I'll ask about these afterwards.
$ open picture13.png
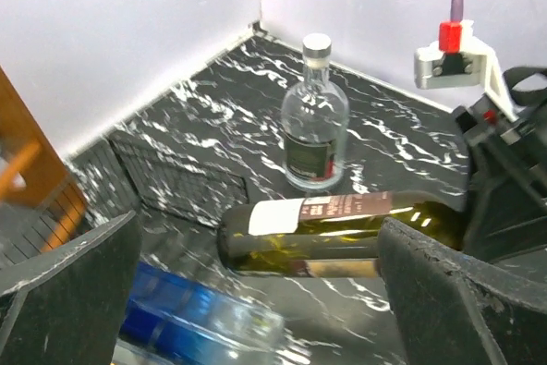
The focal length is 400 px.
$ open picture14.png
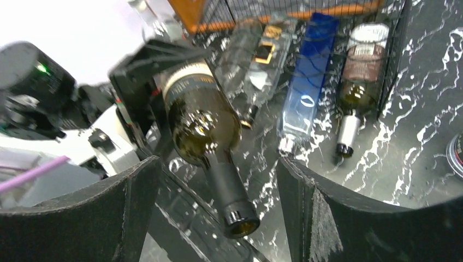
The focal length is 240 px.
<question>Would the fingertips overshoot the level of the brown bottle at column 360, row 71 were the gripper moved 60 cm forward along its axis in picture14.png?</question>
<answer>yes</answer>
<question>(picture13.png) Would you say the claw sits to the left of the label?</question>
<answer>yes</answer>
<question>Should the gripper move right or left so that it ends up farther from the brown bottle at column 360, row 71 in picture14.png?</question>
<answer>left</answer>
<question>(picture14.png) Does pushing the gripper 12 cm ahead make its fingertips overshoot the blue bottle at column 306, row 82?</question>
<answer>no</answer>
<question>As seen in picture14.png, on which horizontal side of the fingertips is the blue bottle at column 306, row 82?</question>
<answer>right</answer>
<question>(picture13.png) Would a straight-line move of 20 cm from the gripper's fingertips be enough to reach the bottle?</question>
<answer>no</answer>
